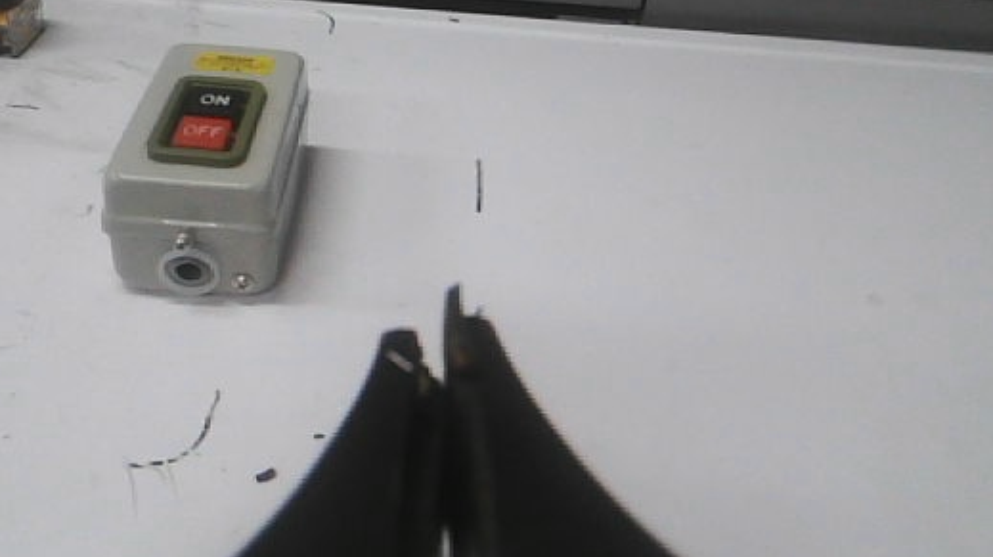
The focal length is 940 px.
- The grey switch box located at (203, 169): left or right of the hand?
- left
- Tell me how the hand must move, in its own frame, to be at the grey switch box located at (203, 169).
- left by 77 mm, down by 47 mm, forward by 189 mm
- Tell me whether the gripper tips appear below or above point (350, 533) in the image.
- above
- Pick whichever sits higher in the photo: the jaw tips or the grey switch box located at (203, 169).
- the grey switch box located at (203, 169)
